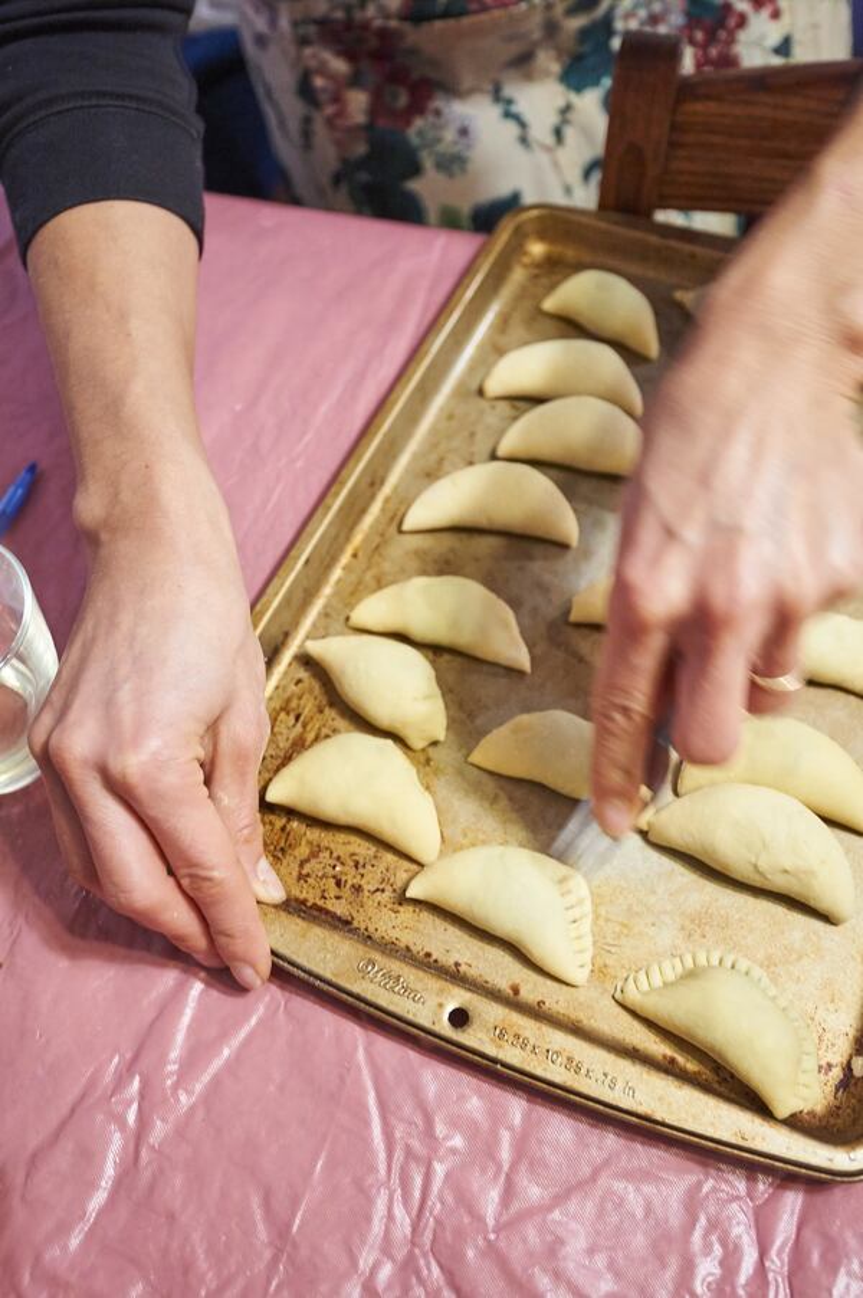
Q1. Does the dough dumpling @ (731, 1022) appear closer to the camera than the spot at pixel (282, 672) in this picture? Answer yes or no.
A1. Yes.

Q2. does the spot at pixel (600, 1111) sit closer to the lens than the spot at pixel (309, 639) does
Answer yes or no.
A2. Yes.

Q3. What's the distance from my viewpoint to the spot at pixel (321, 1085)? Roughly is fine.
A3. 23 inches.

